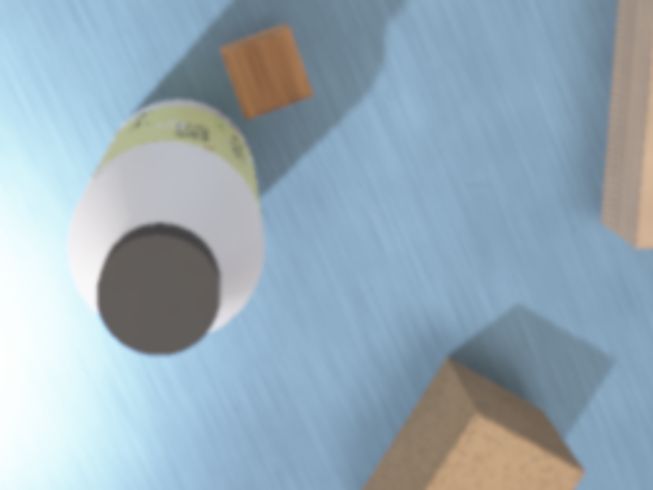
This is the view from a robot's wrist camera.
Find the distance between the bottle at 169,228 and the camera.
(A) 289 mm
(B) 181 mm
A
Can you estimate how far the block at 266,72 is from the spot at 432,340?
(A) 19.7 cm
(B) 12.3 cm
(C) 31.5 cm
B
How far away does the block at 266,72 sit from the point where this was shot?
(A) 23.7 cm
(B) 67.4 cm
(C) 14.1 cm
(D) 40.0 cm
D
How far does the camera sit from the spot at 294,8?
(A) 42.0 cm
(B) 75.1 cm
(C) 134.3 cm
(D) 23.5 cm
A
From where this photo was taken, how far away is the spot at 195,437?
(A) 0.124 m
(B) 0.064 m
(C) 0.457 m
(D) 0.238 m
C
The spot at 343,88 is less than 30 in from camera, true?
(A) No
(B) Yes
B
